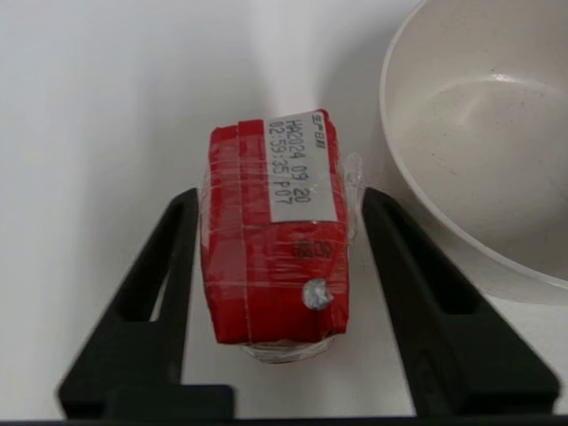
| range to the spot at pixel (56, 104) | 0.202 m |
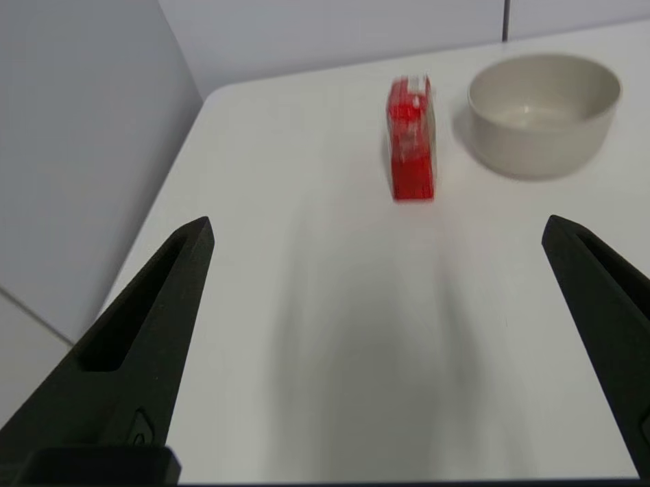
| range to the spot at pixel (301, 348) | 0.296 m |
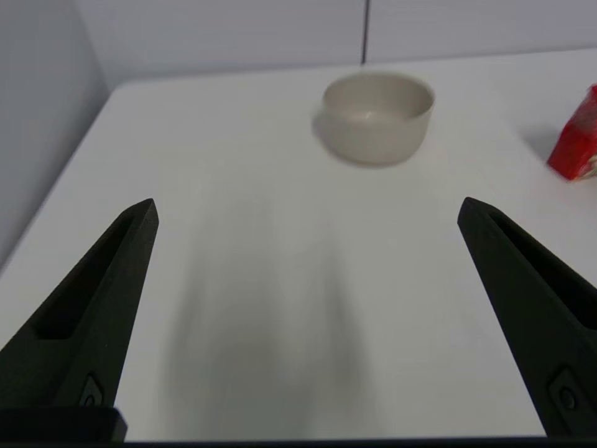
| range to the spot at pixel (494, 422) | 0.238 m |
